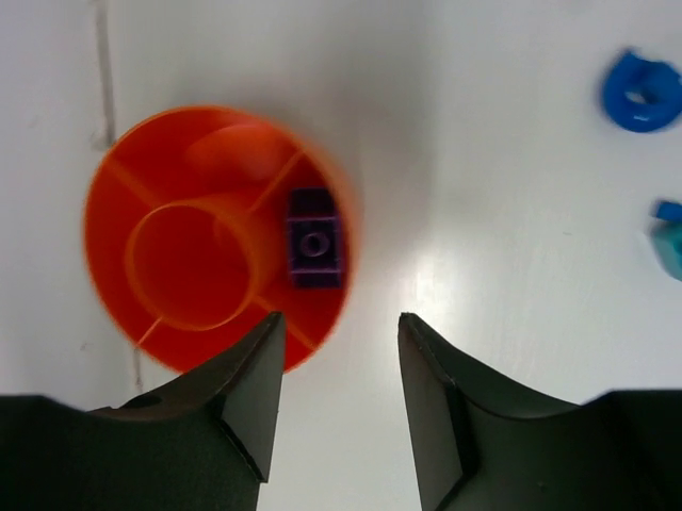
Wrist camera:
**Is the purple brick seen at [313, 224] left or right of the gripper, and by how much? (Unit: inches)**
Left: 0.6 in.

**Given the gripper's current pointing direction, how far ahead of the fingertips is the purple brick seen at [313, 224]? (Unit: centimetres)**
8.6 cm.

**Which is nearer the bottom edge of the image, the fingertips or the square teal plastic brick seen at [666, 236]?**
The fingertips.

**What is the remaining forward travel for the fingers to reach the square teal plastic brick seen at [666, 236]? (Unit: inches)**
4.0 in.

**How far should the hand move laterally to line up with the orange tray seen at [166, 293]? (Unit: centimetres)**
Left: 9.0 cm.

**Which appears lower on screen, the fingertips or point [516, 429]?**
Point [516, 429].

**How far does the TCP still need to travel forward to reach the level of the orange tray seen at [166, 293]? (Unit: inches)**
1.8 in.

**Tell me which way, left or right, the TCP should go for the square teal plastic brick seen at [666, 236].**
Right.

